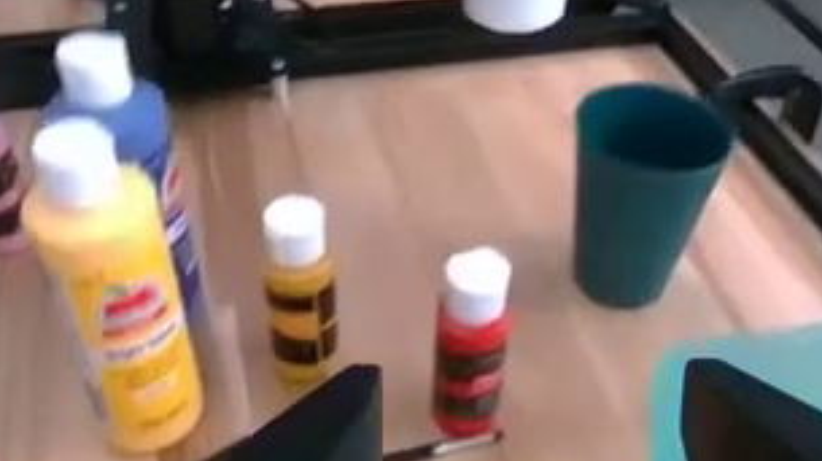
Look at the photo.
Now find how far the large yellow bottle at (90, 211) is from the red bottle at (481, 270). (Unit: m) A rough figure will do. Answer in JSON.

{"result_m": 0.15}

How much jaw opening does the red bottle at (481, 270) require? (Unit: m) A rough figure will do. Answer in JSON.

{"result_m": 0.03}

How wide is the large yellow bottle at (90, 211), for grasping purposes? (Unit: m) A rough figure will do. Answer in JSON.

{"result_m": 0.04}

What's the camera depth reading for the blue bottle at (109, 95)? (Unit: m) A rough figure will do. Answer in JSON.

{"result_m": 0.37}

